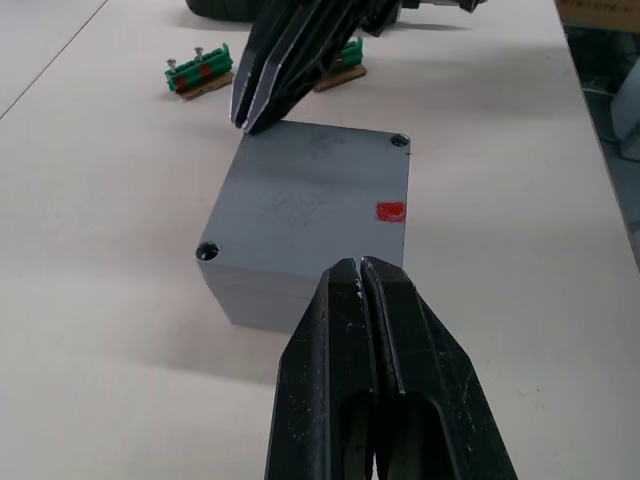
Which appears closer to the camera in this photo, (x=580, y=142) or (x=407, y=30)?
(x=580, y=142)

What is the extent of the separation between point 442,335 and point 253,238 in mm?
84

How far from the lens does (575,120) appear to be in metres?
0.261

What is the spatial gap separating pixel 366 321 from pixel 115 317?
161 mm

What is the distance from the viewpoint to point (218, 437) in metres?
0.159

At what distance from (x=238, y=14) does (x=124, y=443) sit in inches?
12.24

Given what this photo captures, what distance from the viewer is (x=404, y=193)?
0.489 ft

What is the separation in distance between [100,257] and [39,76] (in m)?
0.191

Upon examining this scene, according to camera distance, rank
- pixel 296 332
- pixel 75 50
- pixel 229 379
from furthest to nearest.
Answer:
pixel 75 50 > pixel 229 379 > pixel 296 332

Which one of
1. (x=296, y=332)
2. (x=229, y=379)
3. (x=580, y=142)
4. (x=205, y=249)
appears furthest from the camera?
(x=580, y=142)

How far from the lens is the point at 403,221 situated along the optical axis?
14.2 centimetres

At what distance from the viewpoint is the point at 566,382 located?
0.548ft

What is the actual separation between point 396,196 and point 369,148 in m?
0.026

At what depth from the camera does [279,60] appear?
15.0cm

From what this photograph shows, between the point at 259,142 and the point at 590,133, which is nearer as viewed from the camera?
the point at 259,142

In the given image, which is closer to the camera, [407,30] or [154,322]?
[154,322]

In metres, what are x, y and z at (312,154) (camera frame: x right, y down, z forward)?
(-0.003, -0.034, 0.158)

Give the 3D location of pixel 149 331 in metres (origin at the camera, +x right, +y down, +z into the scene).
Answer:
(-0.079, 0.043, 0.183)

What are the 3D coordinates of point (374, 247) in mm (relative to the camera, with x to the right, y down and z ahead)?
(19, 3, 132)

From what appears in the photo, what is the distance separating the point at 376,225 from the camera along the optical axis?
0.140 meters

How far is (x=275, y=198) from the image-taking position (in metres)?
0.146

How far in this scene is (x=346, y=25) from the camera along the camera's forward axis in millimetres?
152

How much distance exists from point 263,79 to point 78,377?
0.151 meters
